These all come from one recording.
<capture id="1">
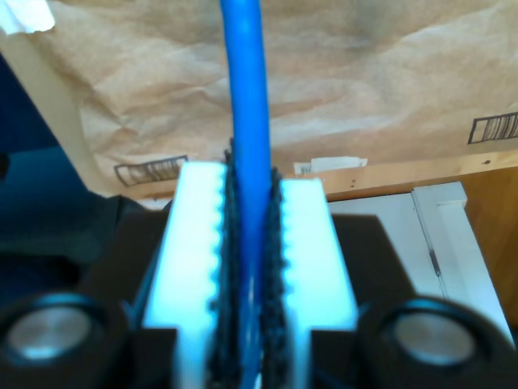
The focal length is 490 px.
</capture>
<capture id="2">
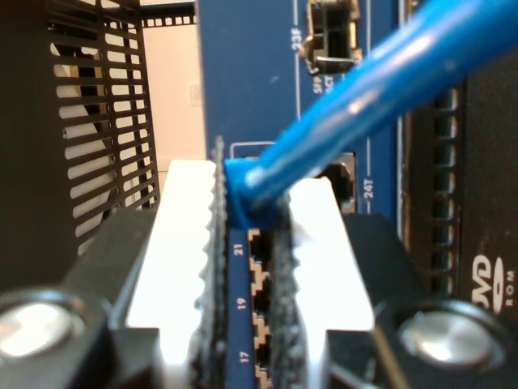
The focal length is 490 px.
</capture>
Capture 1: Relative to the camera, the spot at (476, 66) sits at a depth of 16.9 inches.
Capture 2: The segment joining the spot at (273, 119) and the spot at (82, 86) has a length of 11.8 inches.
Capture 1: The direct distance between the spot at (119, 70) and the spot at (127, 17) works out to 1.9 inches.
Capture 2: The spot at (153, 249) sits 3.2 inches from the camera.
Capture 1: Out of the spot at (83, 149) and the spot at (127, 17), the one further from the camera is the spot at (83, 149).
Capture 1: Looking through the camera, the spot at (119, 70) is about 16.4 inches away.
